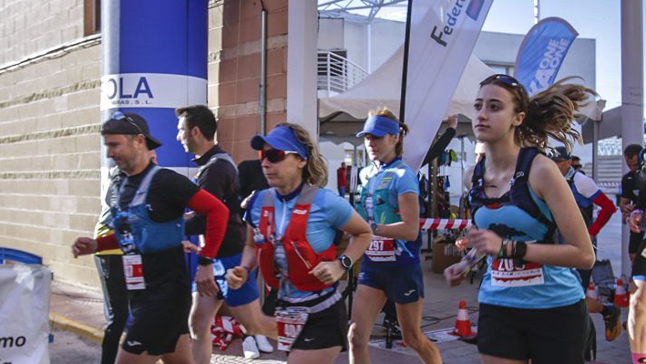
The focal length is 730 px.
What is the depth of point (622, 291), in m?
7.859
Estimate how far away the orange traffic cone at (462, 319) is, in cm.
755.9
